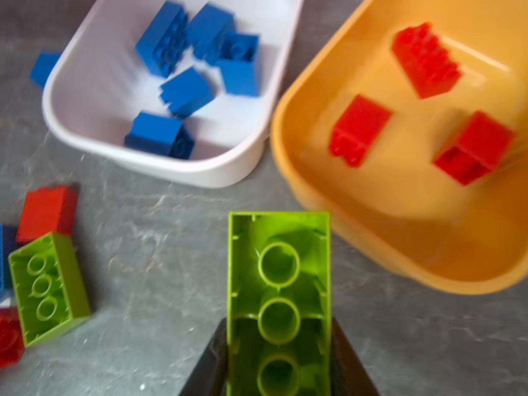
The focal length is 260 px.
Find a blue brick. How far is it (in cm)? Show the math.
Pixel: (162, 43)
Endpoints: (147, 68), (185, 12)
Apparent size = √((185 - 147)² + (68 - 12)²) = 68 px
Actual size ≈ 6.4 cm
Distance = focal length · actual size / apparent size = 260 · 6.4 / 68 = 24.5 cm
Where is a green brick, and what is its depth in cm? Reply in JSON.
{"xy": [54, 307], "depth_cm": 18.2}
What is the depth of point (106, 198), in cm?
22.3
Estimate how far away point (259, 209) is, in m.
0.214
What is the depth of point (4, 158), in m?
0.241
